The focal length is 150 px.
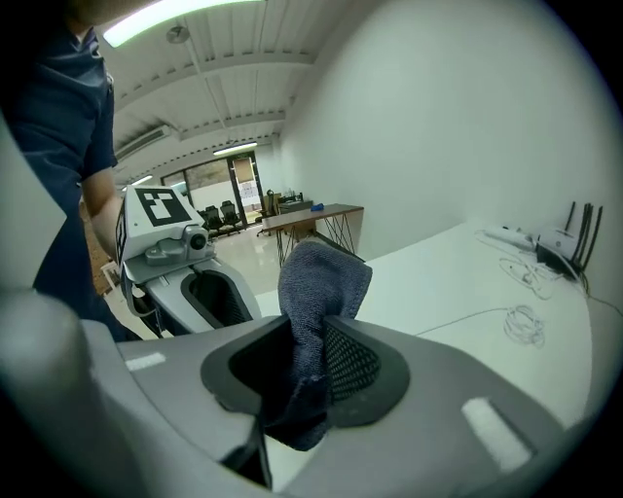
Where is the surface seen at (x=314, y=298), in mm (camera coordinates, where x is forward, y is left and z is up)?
(110, -4, -42)

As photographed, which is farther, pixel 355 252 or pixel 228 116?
pixel 228 116

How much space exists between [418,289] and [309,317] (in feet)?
0.99

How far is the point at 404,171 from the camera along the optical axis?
2.715 feet

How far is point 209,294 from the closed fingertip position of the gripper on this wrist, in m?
0.10

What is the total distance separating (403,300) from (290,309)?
0.882 ft

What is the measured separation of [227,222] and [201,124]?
8.508ft

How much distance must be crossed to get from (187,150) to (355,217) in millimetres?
4646

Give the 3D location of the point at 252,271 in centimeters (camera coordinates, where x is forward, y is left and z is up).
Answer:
(212.2, 87.1, -42.3)

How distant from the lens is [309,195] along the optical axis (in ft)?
8.56

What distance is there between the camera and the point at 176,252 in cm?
11.0

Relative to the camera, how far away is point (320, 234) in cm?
260.7

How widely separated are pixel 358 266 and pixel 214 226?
4.61m

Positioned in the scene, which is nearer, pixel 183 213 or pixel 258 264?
pixel 183 213

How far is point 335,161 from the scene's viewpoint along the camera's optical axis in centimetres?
154.8

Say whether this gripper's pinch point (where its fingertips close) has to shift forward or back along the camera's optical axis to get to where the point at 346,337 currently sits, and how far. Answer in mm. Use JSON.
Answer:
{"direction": "back", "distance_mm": 26}

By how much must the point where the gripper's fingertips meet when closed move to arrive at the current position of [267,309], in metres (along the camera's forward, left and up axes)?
(0.202, 0.090, -0.096)

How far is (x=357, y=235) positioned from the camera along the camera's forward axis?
61.79 inches

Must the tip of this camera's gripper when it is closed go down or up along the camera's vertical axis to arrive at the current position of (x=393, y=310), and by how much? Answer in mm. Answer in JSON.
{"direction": "down", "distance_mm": 76}

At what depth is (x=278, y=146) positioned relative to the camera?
3.73m

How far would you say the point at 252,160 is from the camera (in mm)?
3890

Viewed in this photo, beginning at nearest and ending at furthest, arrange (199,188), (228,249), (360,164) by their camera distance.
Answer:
(360,164) < (228,249) < (199,188)

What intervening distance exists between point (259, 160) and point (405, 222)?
4.36 m

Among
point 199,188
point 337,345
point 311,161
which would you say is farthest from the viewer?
point 199,188

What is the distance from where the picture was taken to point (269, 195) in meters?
3.43

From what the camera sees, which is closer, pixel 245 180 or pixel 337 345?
pixel 337 345

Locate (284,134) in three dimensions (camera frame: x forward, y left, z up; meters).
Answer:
(2.990, 0.600, 2.594)
